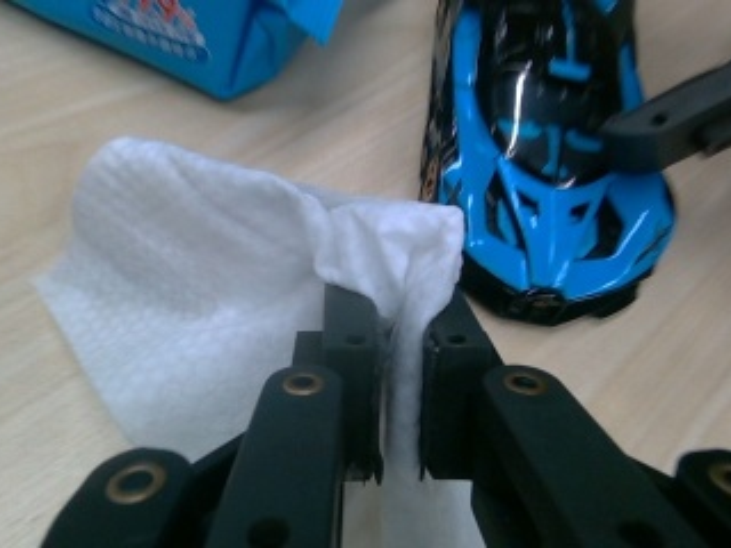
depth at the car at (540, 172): 137 mm
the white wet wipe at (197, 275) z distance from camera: 98 mm
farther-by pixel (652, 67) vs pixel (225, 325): 106 mm
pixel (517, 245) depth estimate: 131 mm
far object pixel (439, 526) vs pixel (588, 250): pixel (588, 250)
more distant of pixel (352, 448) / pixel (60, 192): pixel (60, 192)
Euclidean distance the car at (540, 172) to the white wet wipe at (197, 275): 94 mm
